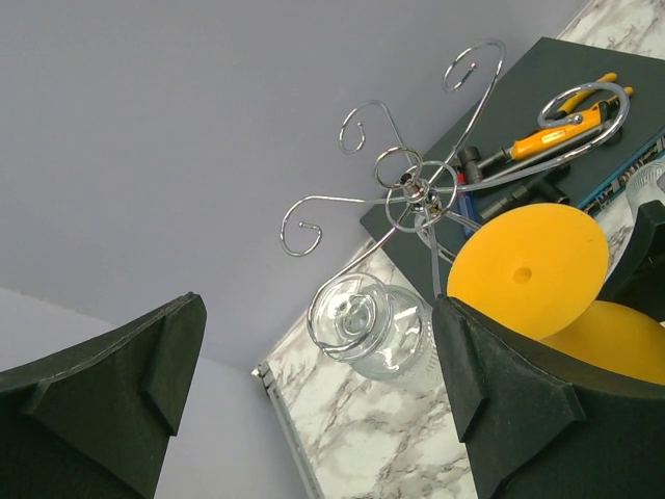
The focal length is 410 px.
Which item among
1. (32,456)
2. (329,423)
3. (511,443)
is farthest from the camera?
(329,423)

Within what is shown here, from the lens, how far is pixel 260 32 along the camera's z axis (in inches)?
21.35

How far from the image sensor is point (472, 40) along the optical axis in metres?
0.671

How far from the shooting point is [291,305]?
0.794 meters

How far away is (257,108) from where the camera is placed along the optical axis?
59.1 cm

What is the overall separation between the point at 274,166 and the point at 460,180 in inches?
11.49

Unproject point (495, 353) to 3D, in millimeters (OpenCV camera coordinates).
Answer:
(38, 24, 98)

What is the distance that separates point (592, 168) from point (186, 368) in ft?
1.823

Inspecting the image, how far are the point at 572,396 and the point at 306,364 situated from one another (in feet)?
2.277

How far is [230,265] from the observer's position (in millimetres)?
698

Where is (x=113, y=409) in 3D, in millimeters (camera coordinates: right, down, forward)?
(-50, 35, 90)

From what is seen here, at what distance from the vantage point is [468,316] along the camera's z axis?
0.119 metres

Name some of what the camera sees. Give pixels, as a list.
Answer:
- clear glass (369, 327)

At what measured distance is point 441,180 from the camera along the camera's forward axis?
672mm

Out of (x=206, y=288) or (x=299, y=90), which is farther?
(x=206, y=288)

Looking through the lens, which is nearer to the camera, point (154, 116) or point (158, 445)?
point (158, 445)

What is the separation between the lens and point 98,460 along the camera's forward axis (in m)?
0.085

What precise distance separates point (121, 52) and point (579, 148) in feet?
1.928
